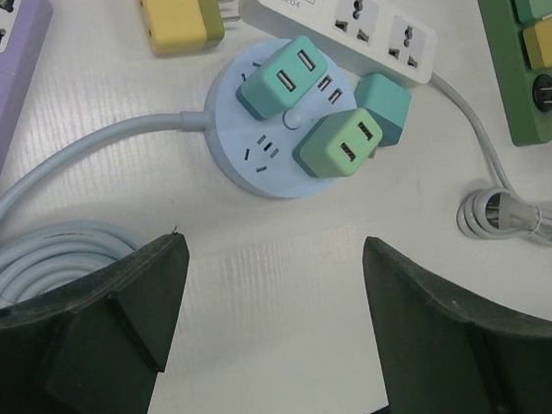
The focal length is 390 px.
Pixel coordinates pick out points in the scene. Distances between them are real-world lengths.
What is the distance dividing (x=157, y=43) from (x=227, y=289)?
16.8cm

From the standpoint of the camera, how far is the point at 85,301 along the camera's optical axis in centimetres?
8.3

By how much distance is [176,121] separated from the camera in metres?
0.244

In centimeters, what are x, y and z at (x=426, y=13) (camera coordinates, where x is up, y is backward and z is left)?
(17.5, -33.8, -13.5)

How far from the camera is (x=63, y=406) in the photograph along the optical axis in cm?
7.2

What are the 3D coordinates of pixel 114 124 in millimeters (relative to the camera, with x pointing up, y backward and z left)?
(48, -229, 95)

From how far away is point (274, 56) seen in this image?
21.6 cm

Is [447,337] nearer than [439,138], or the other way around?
[447,337]

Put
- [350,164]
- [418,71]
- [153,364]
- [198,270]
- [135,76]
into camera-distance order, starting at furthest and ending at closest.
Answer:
[418,71]
[198,270]
[135,76]
[350,164]
[153,364]

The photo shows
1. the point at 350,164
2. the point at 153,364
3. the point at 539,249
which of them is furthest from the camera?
the point at 539,249

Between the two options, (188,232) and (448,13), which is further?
(448,13)

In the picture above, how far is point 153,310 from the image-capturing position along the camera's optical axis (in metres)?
0.113

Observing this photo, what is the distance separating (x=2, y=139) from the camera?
8.09 inches

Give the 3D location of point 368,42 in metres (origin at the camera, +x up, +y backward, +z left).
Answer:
(0.121, -0.280, -0.069)

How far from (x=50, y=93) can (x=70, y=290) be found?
185mm

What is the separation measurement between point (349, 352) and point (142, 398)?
9.73 inches

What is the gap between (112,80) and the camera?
0.793 ft

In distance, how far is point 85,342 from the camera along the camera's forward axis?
7.7cm

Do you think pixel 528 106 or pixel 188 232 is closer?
pixel 188 232

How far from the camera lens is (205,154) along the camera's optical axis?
0.267 m

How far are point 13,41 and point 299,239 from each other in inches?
8.39

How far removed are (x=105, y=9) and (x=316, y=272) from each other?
9.16 inches

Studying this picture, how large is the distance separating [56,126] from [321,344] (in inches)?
9.62
